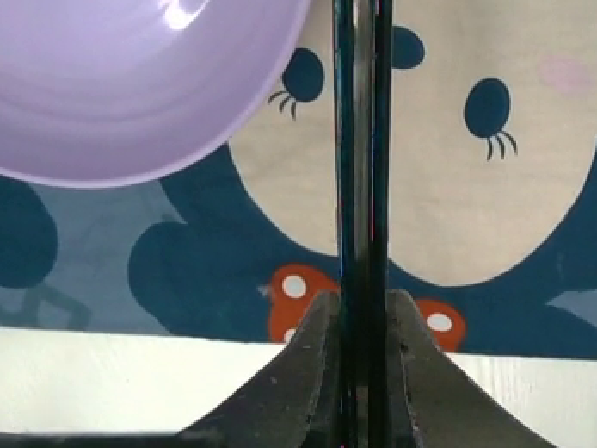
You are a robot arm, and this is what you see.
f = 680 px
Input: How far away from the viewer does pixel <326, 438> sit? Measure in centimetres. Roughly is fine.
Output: 7 cm
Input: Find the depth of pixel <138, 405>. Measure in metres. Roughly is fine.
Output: 0.35 m
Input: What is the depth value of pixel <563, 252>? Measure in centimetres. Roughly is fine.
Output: 21 cm
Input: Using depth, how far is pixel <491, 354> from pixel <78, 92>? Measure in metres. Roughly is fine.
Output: 0.17 m
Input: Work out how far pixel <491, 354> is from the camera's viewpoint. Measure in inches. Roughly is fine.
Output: 10 in
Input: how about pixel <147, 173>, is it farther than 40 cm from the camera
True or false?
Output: false
